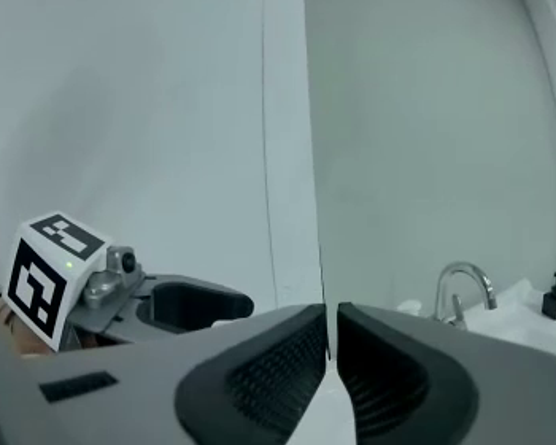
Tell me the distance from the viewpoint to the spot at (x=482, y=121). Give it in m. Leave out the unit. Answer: 0.673
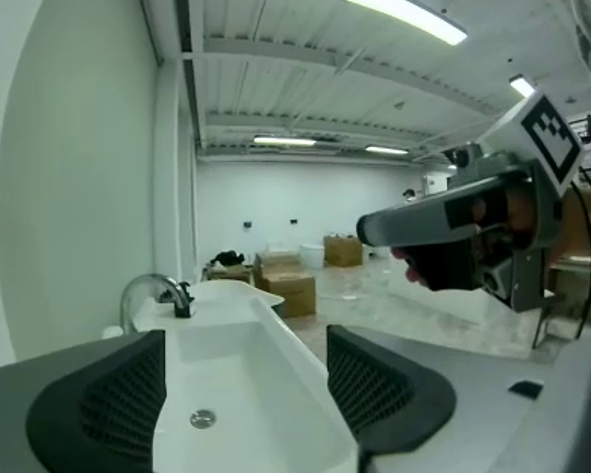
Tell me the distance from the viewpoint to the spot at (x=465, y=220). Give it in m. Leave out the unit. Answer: 0.136
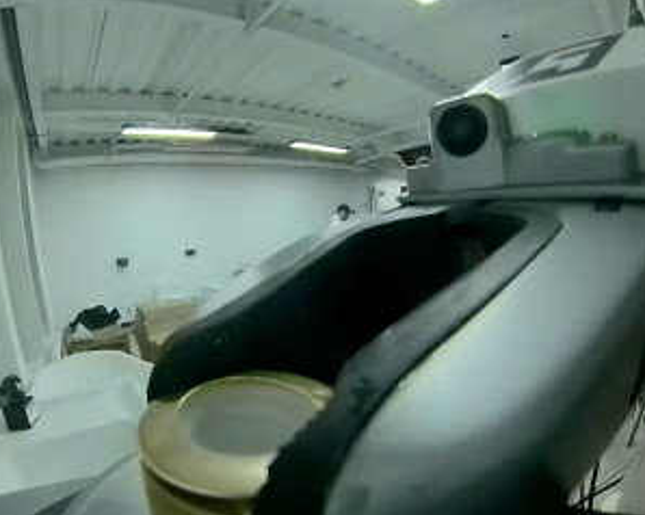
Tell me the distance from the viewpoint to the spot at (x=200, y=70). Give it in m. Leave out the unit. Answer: 3.049
